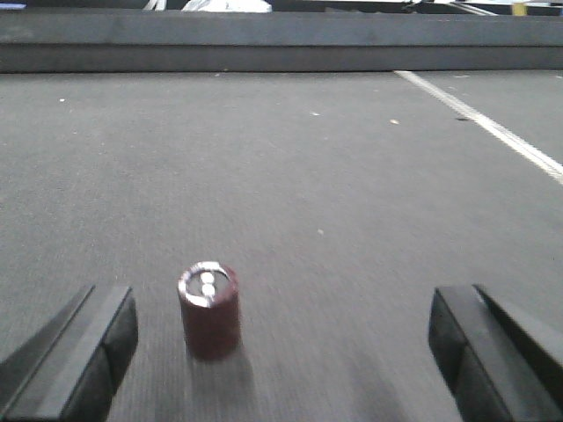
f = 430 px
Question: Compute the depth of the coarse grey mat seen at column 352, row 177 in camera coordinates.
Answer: 41.7 centimetres

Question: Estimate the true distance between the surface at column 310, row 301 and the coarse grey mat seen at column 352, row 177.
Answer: 17.6 centimetres

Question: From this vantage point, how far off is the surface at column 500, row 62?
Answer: 77.5 centimetres

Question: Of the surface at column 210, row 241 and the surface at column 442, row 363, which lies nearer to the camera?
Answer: the surface at column 442, row 363

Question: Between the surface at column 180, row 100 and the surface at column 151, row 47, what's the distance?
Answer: 13.4 centimetres

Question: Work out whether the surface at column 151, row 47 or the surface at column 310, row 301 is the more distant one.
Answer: the surface at column 151, row 47

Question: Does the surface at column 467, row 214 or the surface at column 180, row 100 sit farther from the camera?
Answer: the surface at column 180, row 100

